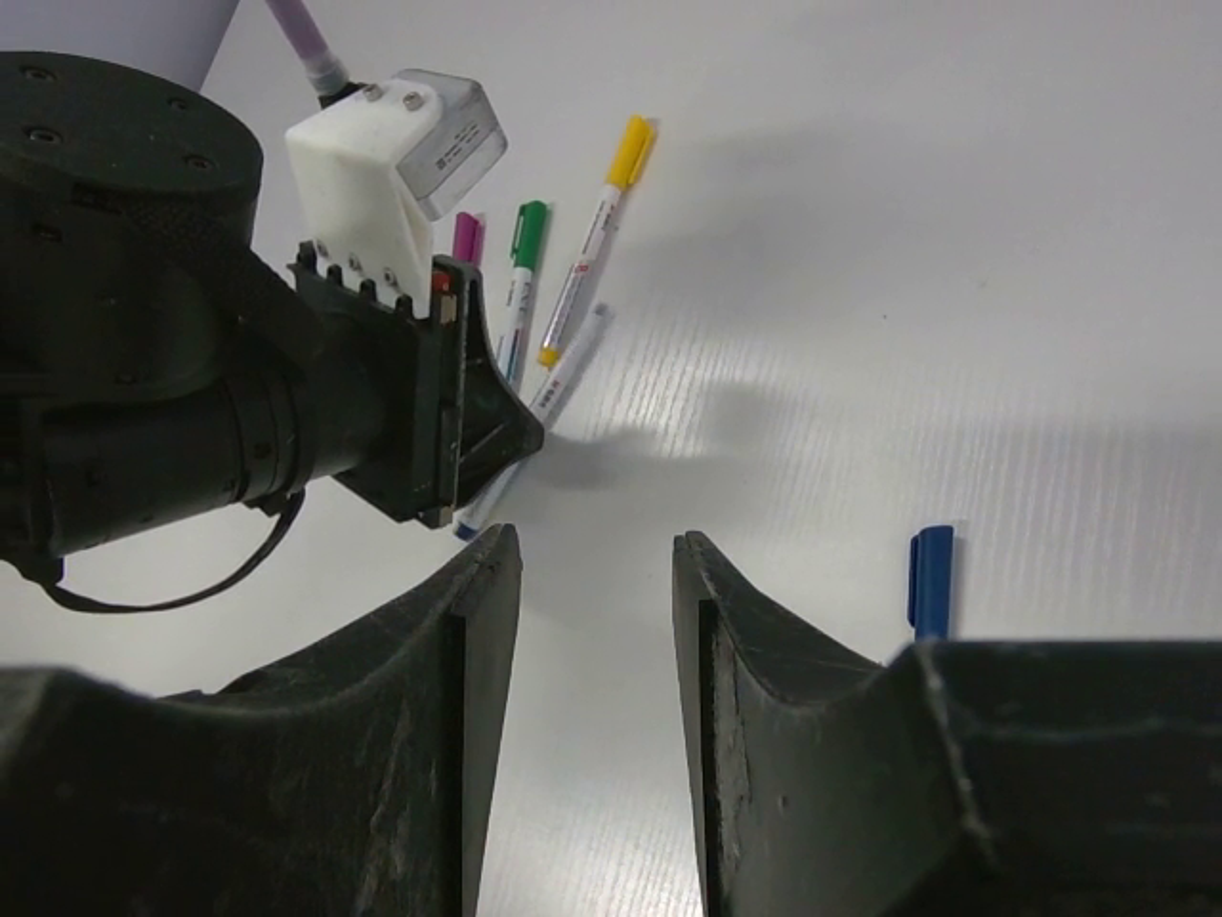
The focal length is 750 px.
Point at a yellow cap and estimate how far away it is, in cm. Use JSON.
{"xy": [638, 134], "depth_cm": 39.1}
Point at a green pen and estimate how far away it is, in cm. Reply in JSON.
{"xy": [531, 214], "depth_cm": 40.9}
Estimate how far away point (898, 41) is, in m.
0.342
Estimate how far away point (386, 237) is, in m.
0.239
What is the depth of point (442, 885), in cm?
9.5
